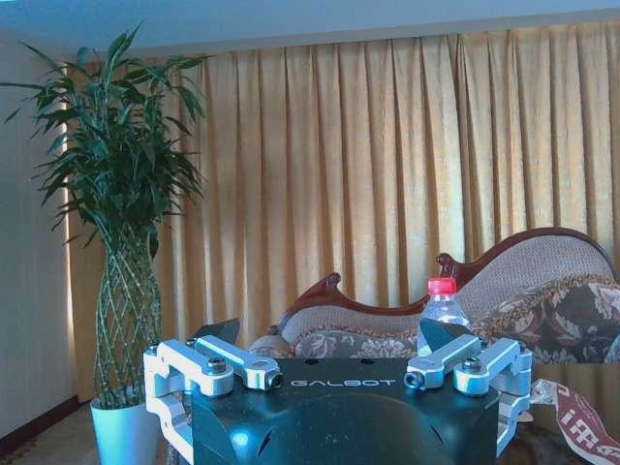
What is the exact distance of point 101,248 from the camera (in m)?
2.541

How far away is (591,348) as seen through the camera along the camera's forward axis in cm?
152.3

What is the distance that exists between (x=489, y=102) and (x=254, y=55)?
5.157ft

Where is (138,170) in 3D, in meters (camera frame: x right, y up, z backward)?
(-0.828, 0.324, -1.816)

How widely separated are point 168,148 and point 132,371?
1129 mm

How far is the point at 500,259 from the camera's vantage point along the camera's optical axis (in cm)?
188.0

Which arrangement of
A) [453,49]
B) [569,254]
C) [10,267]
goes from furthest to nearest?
[453,49] → [10,267] → [569,254]

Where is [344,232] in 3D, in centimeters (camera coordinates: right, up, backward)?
(21.6, 3.1, -249.2)

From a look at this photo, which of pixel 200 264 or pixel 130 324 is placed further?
pixel 200 264

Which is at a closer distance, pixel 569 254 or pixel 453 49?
pixel 569 254

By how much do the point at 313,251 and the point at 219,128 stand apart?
3.407 feet

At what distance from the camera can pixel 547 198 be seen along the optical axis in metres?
2.412

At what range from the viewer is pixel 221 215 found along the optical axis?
8.375 feet

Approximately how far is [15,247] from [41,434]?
1113 mm

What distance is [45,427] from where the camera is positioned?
7.505 ft

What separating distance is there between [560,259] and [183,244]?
7.154 feet

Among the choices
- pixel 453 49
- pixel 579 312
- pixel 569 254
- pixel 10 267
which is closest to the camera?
pixel 579 312

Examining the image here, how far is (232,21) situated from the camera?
209.3cm

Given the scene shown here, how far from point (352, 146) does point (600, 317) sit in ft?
5.250

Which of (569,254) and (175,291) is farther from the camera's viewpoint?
(175,291)

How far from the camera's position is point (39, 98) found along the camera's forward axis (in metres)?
1.946

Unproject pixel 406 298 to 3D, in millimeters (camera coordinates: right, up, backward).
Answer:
(609, -392, -2443)

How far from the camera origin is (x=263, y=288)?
99.83 inches
